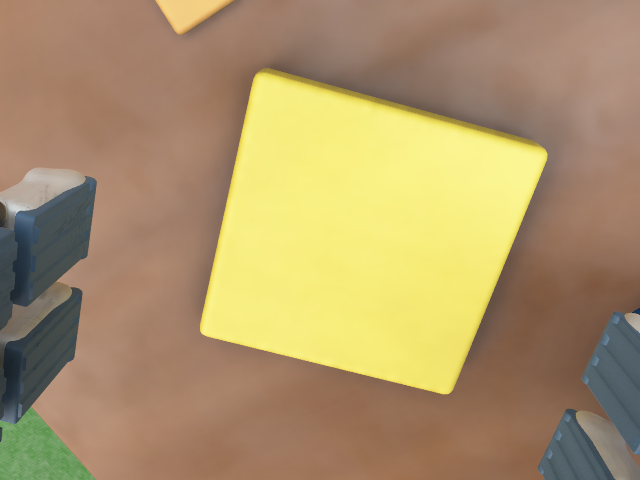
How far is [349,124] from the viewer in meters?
0.178

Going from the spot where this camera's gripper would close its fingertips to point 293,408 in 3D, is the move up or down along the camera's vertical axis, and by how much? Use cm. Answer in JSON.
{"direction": "down", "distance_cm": 4.2}

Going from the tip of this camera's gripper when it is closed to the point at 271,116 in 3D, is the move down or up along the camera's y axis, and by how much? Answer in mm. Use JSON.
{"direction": "up", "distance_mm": 58}

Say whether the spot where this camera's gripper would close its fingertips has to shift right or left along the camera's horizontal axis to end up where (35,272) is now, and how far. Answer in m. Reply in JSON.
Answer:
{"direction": "left", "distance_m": 0.057}

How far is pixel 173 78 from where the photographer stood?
7.48 inches

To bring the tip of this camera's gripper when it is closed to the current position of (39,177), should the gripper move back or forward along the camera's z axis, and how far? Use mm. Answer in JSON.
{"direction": "back", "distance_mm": 22}

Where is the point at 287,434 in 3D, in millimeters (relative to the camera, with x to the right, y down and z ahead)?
(-13, 75, 237)

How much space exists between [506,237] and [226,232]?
0.087 m

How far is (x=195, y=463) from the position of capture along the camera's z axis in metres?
0.244

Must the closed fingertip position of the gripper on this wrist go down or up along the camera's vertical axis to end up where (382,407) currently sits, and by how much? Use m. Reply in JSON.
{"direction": "down", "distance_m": 0.041}

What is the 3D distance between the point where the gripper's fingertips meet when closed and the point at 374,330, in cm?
5.8

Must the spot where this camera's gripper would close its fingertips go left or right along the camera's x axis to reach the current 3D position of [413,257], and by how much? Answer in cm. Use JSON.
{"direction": "right", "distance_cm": 2.6}

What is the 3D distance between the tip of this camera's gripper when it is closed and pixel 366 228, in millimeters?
51

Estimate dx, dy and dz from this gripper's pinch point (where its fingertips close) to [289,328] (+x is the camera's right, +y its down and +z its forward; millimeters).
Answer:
(-14, 7, 56)

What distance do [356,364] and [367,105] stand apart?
0.087m

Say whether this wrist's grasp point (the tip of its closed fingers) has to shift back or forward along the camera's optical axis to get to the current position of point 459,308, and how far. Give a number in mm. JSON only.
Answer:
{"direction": "forward", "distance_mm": 51}

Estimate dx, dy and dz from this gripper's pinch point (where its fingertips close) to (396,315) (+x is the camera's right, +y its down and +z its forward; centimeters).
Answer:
(2.1, 0.2, 5.3)

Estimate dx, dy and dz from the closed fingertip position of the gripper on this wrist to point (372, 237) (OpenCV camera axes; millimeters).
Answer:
(13, -23, 44)

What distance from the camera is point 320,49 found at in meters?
0.185

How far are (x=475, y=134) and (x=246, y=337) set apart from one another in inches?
3.86
